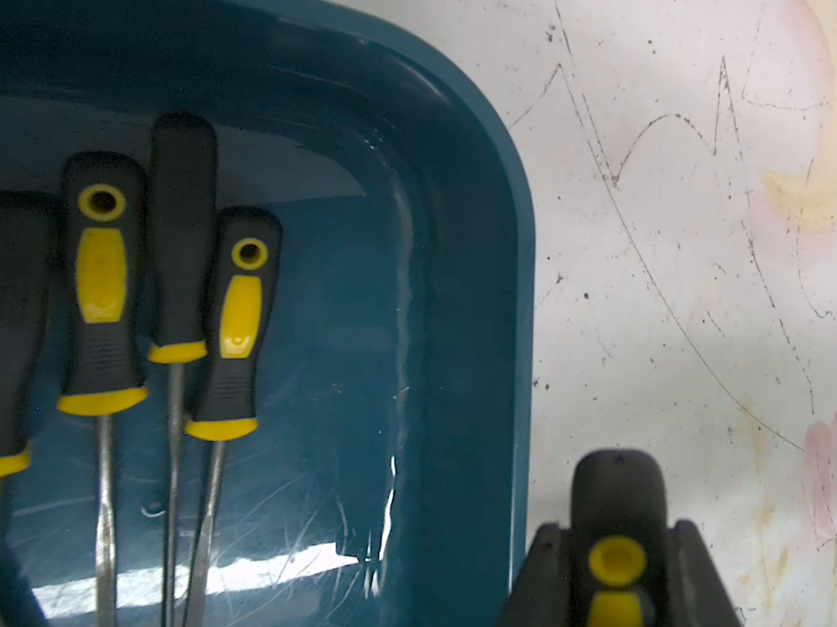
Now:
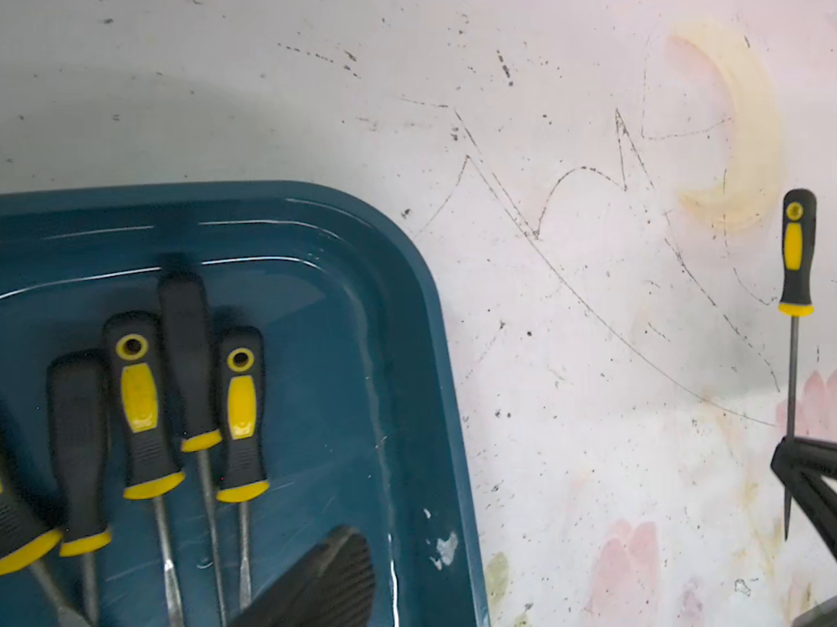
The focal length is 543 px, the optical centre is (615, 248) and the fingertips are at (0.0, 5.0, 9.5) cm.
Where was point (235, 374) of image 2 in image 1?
[239, 271]
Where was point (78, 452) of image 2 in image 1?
out of view
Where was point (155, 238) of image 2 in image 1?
[160, 59]
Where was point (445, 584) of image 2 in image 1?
[460, 580]
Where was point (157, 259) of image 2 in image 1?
[158, 89]
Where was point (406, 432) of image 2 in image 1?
[437, 386]
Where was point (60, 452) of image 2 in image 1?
out of view
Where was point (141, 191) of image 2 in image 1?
out of view
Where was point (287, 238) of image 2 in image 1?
[334, 106]
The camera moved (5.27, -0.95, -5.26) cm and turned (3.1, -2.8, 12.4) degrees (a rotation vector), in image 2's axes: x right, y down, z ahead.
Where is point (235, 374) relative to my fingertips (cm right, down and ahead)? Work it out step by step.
Match in image 1: (239, 271)
Lens distortion: small
Without the rotation = (239, 271) rotated by (-3.1, 2.8, -12.4) degrees = (290, 375)
Parallax in x = 290 - 235 = 55 px
Pixels from centre = 290 - 615 = -325 px
Depth = (focal length × move right - pixels from centre × move ahead) / parallax = (543 × 5.27 - (-325) × (-5.26)) / 55 = (2861.61 - 1709.5) / 55 = 1152.11 / 55 = 20.9 cm
Right of the camera ≈ -14.6 cm
Down from the camera ≈ 4.6 cm
Offset = (right, down, depth) - fingertips = (-14.6, 4.6, 20.9) - (0.0, 5.0, 9.5) = (-14.6, -0.4, 11.4) cm
If I closed now, would that point be between the fingertips? no
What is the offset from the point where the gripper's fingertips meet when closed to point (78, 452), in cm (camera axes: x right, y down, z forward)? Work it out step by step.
Match in image 1: out of view, so can't triangulate
Estimated depth ≈ 17.9 cm
Right of the camera ≈ -17.7 cm
Down from the camera ≈ 6.4 cm
Offset = (right, down, depth) - fingertips = (-17.7, 6.4, 17.9) - (0.0, 5.0, 9.5) = (-17.7, 1.4, 8.4) cm
If I closed now, would that point be between the fingertips? no
